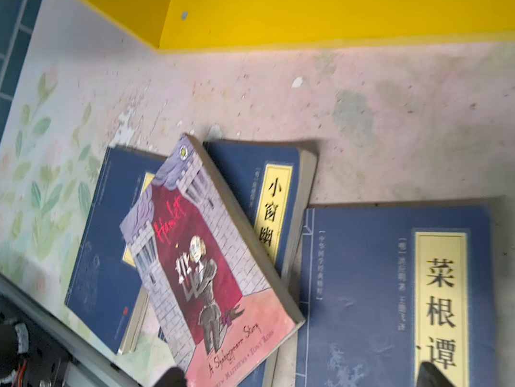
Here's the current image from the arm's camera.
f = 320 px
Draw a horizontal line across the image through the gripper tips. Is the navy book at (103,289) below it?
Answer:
No.
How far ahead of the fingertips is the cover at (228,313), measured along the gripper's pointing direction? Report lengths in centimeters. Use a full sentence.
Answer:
The approach depth from the fingertips to the cover at (228,313) is about 13.4 centimetres.
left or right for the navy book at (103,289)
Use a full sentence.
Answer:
To reach the navy book at (103,289), the hand has to go left.
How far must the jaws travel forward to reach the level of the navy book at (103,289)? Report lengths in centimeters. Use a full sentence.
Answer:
In the pointing direction, the distance still to close between the jaws and the navy book at (103,289) is 21.2 centimetres.
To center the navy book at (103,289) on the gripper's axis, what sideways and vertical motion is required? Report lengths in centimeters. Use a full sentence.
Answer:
The in-plane displacement from the gripper axis to the navy book at (103,289) amounts to 20.5 centimetres left and 15.6 centimetres down.
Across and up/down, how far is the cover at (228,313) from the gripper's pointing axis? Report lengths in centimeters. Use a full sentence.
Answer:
The alignment correction needed for the cover at (228,313) in the tool frame is 5.2 centimetres left and 11.1 centimetres down.
